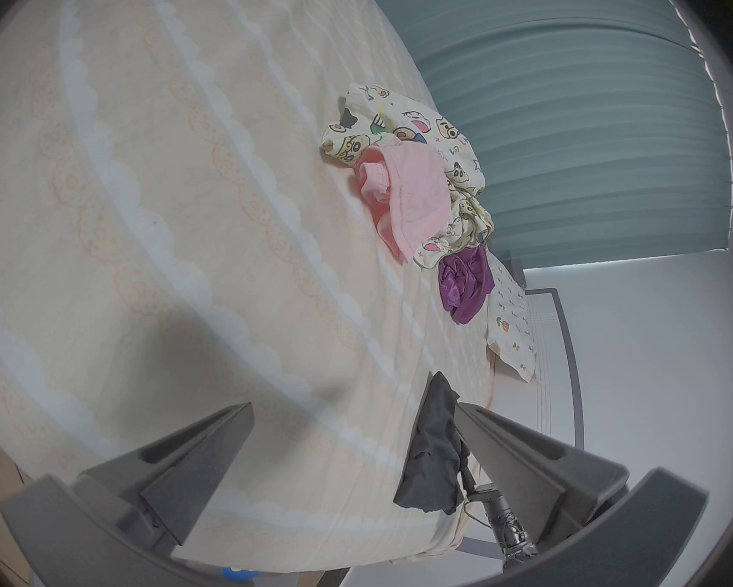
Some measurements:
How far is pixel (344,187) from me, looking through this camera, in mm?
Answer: 192 millimetres.
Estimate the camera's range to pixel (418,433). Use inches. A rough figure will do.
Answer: 10 inches.
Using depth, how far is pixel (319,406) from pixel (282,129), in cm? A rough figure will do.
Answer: 20 centimetres.
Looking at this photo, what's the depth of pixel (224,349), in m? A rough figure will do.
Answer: 0.09 metres.
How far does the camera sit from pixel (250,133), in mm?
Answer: 114 millimetres.
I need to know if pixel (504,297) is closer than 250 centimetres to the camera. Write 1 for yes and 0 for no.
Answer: 1
